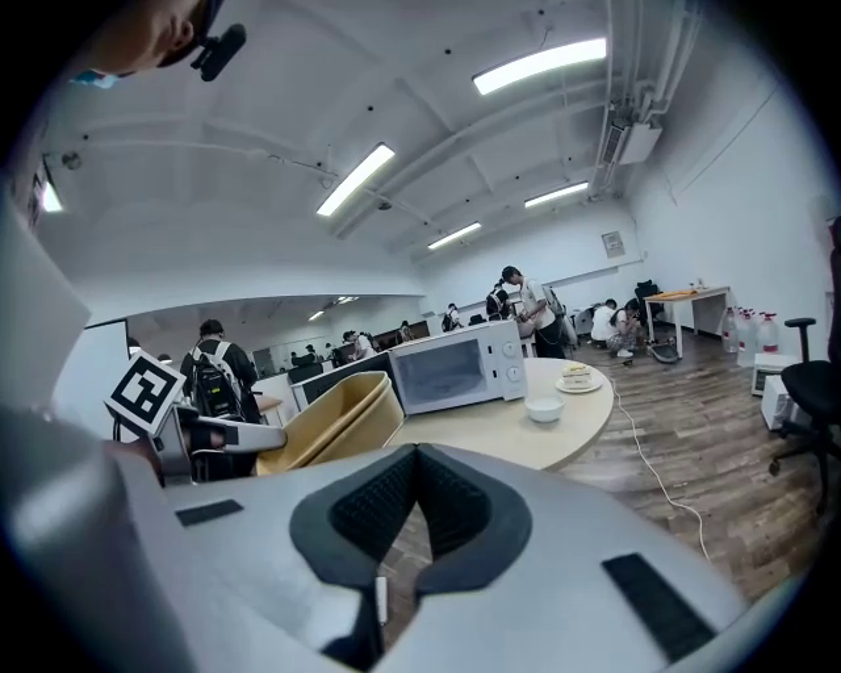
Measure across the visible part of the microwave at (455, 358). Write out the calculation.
Physical size ≈ 24.2 cm
Endpoints: (451, 332), (463, 406)
Size in the image = sqrt((463 - 451)^2 + (406 - 332)^2) = 75 px
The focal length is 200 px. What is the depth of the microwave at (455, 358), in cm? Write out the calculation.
Depth = focal length * physical size / size in the image = 200 * 24.2 / 75 = 64.5 cm
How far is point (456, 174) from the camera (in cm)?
271.7
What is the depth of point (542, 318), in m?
2.110
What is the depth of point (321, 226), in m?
3.243
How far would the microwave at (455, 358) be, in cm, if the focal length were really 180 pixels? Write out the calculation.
Depth = focal length * physical size / size in the image = 180 * 24.2 / 75 = 58.1 cm
